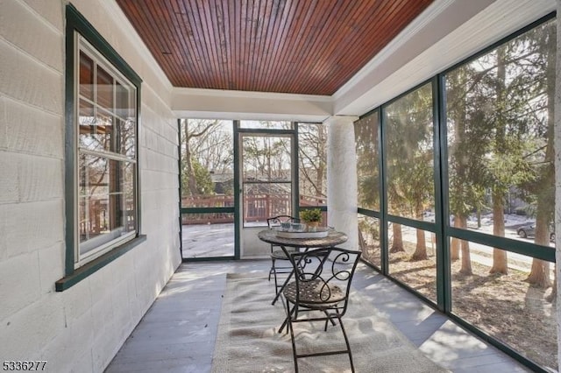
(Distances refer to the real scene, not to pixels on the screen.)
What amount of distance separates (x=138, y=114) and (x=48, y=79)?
4.35ft

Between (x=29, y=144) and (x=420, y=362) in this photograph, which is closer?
(x=29, y=144)

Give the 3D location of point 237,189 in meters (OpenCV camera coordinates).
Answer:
(-0.77, 0.05, 5.12)

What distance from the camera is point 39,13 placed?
56.8 inches

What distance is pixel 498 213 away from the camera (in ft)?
7.80

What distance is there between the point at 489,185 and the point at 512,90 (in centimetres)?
76

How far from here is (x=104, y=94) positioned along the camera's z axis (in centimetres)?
225

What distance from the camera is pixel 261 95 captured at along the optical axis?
180 inches

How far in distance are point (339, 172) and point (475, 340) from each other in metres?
2.87

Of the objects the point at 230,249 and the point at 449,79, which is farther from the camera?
the point at 230,249

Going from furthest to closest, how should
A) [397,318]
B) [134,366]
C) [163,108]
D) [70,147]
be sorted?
1. [163,108]
2. [397,318]
3. [134,366]
4. [70,147]

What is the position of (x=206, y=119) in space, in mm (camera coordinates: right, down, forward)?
(-1283, -1162, 4977)

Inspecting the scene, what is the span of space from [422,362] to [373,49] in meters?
2.98

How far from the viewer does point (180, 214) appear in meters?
4.95

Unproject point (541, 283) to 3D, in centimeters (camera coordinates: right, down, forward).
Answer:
(185, 69, 204)

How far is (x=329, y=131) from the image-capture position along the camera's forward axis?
16.1 feet

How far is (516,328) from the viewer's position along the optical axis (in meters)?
2.21

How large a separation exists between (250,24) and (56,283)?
8.08 ft

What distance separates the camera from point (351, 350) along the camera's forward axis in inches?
88.7

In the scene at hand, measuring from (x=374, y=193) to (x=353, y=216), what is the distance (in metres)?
0.57

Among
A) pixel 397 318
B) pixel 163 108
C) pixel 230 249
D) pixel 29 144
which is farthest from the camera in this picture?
pixel 230 249

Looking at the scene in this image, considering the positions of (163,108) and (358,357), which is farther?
(163,108)

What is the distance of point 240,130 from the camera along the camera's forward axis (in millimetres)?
5113
